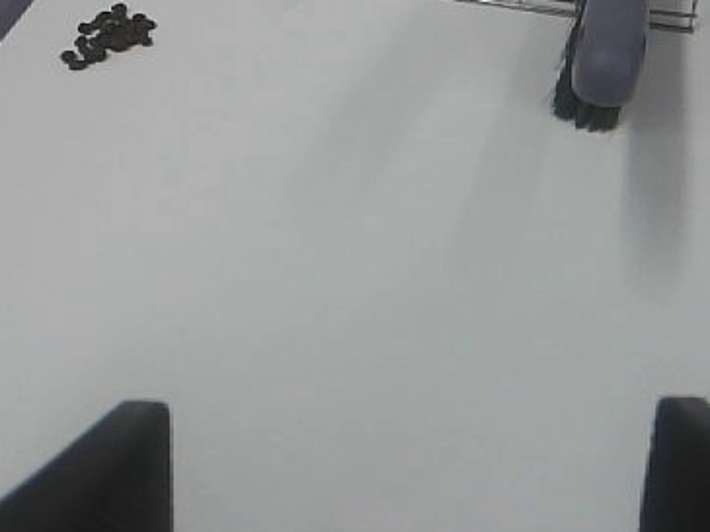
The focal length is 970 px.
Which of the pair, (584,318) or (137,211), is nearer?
(584,318)

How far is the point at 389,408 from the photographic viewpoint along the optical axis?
0.430 meters

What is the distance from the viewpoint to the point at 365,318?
1.518ft

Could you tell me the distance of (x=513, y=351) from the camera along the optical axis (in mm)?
448

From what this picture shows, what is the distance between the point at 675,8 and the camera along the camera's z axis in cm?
63.1

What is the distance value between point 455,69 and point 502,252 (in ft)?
0.506

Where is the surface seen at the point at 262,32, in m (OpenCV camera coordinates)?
(-0.059, -0.149, 0.620)

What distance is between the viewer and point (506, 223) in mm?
501

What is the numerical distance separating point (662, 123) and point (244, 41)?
260 millimetres

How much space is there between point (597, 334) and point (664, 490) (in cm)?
35.0

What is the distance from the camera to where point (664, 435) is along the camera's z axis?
112 millimetres

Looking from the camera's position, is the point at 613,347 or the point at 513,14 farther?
the point at 513,14

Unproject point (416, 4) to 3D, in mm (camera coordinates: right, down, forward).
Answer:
(41, -174, 639)

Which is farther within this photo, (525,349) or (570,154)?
(570,154)

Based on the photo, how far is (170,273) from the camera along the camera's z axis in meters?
0.484

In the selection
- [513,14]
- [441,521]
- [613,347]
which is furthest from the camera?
[513,14]

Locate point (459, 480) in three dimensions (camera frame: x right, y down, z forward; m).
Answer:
(0.043, 0.088, 0.406)

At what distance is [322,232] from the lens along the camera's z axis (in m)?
0.500

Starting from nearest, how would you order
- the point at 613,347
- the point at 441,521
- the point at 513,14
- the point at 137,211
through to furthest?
the point at 441,521 < the point at 613,347 < the point at 137,211 < the point at 513,14

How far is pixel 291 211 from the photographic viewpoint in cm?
51.0

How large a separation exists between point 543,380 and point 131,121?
0.279 m

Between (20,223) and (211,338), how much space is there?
12.8cm

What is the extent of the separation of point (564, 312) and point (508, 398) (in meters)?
0.057
